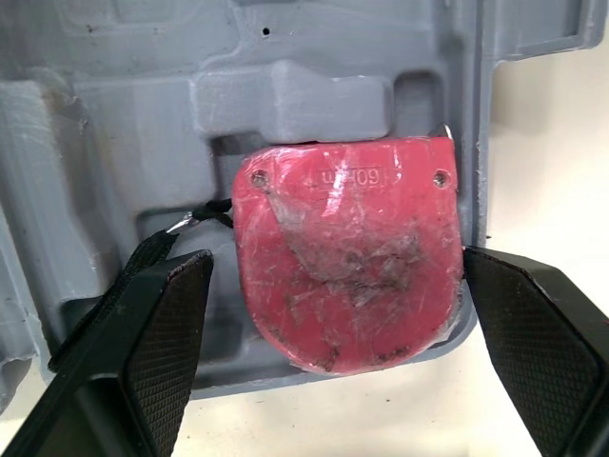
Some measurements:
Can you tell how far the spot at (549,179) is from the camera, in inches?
4.7
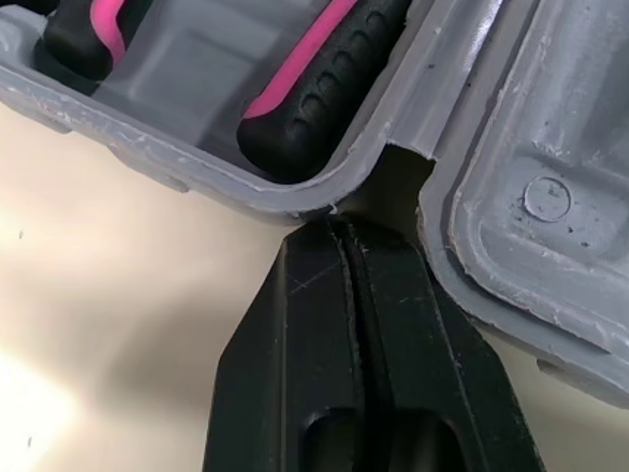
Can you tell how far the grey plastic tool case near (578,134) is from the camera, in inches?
3.7
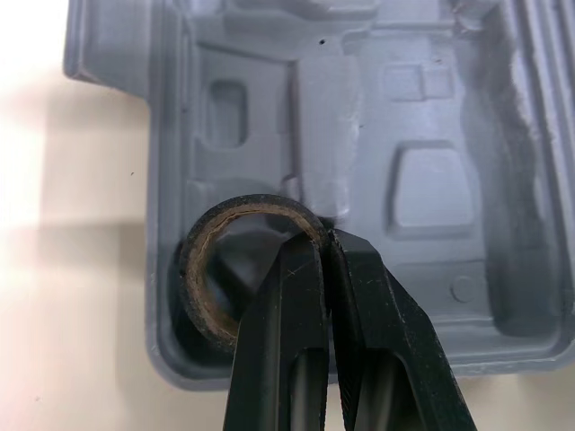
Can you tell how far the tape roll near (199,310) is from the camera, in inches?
3.7
